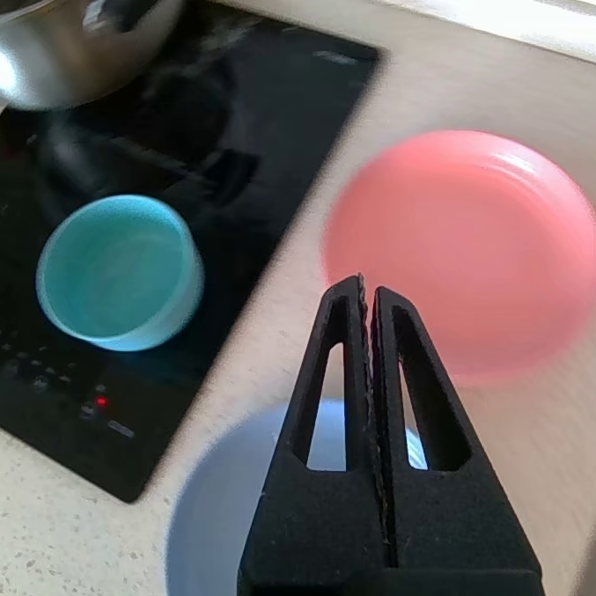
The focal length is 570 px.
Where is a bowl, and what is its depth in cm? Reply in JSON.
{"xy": [121, 274], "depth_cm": 46.4}
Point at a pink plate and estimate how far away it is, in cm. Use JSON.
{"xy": [463, 246], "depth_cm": 44.5}
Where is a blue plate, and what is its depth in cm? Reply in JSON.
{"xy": [217, 520], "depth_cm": 39.6}
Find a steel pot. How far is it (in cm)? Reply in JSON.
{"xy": [22, 43], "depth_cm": 43.0}
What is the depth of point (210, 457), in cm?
39.8
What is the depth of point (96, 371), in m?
0.454
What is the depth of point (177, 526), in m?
0.386
